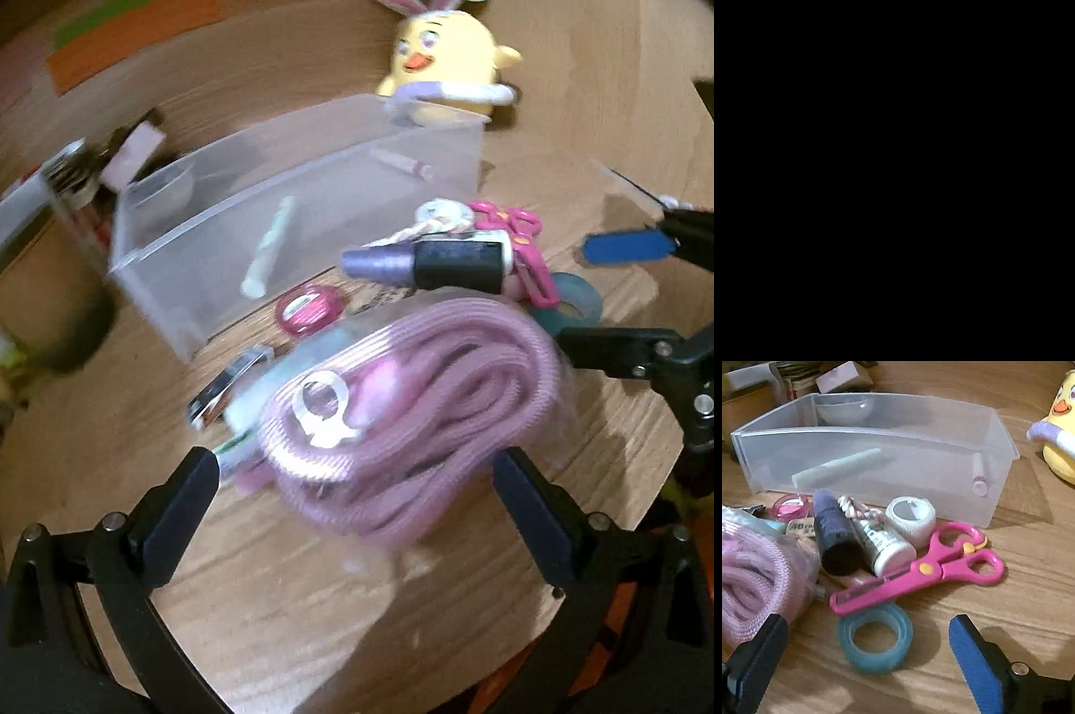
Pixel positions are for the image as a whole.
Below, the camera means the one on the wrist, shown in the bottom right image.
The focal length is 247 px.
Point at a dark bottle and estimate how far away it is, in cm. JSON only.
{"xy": [833, 538], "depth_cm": 13.7}
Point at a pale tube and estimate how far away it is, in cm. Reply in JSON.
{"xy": [840, 469], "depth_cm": 20.4}
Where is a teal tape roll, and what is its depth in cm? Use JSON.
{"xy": [873, 637], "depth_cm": 13.9}
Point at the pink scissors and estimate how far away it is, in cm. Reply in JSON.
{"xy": [920, 578], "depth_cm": 14.3}
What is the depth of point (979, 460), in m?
0.15
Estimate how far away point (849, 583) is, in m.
0.15
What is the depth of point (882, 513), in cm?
17.4
